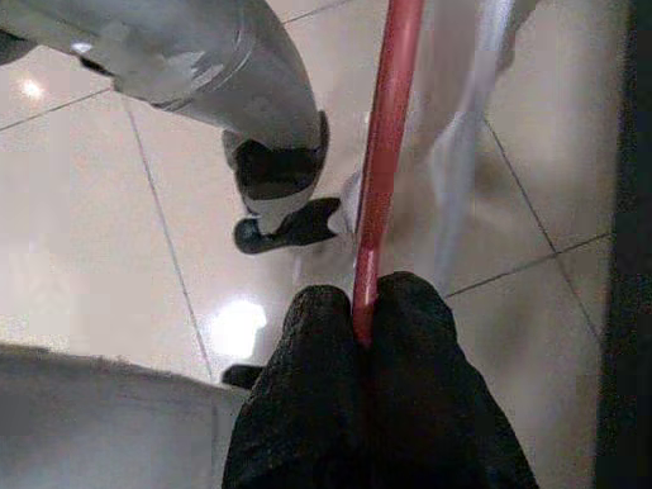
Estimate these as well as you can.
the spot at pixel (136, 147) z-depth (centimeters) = 89.6
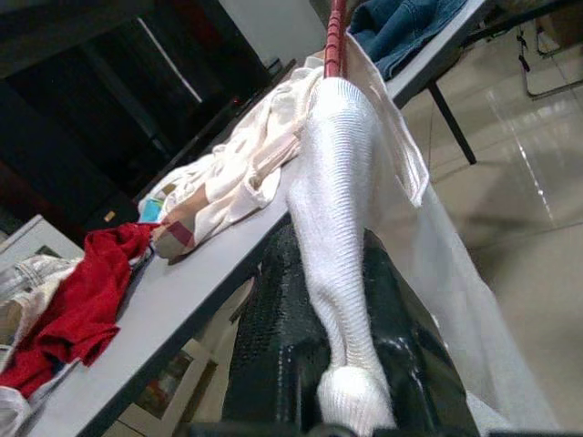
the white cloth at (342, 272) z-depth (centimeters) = 6.0
